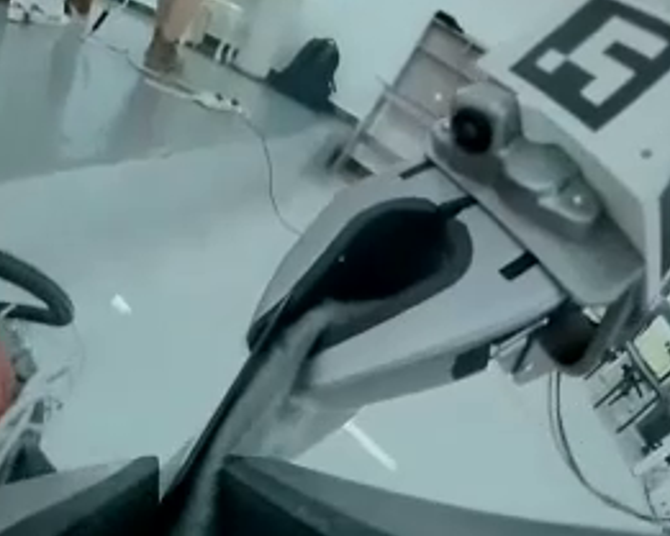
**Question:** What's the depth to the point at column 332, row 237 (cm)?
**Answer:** 17.6

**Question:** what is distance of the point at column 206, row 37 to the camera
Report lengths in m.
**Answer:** 2.864

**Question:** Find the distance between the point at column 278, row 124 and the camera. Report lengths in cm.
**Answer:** 194.0

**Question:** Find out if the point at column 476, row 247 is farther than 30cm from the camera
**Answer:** No.

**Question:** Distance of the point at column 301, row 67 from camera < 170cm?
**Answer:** No.

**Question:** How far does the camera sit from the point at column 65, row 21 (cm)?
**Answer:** 165.4

